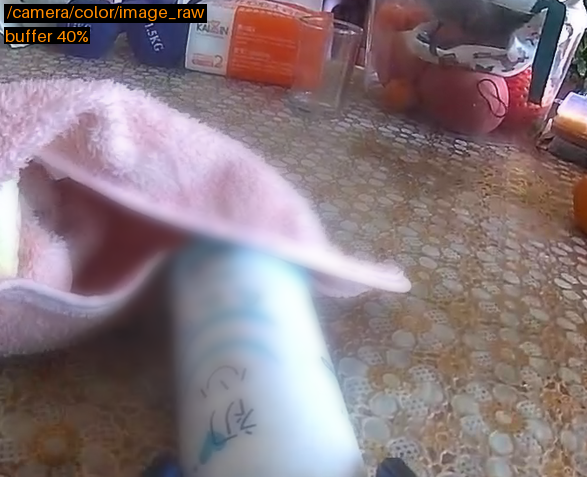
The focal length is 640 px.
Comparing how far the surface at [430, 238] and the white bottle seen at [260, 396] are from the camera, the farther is the surface at [430, 238].
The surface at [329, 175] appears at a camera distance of 43 centimeters.
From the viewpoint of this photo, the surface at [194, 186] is 22 centimeters away.
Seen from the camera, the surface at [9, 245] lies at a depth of 20 centimeters.
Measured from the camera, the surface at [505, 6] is 51 centimeters away.
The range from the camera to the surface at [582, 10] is 51 centimeters.
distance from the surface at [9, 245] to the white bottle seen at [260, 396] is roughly 11 centimeters
